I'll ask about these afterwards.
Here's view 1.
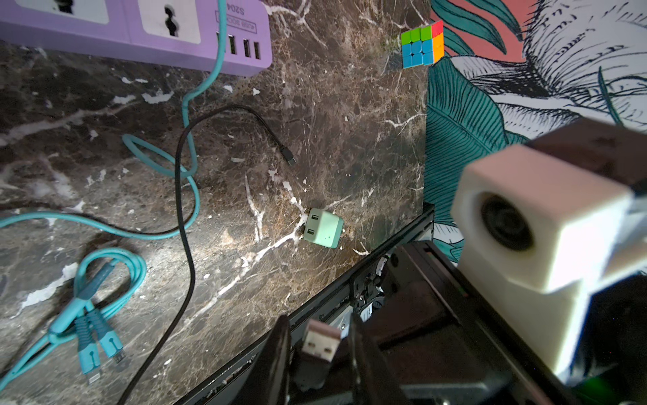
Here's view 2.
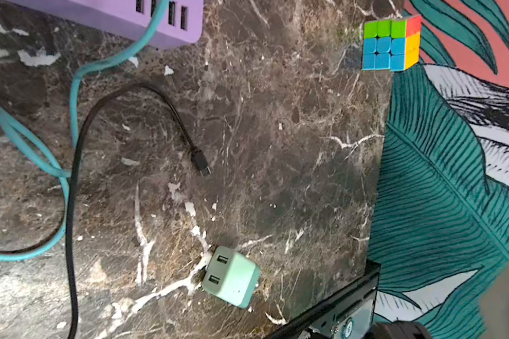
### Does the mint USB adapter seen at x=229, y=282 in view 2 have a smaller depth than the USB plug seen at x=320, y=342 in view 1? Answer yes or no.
No.

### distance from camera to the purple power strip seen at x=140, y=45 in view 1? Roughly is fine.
5 inches.

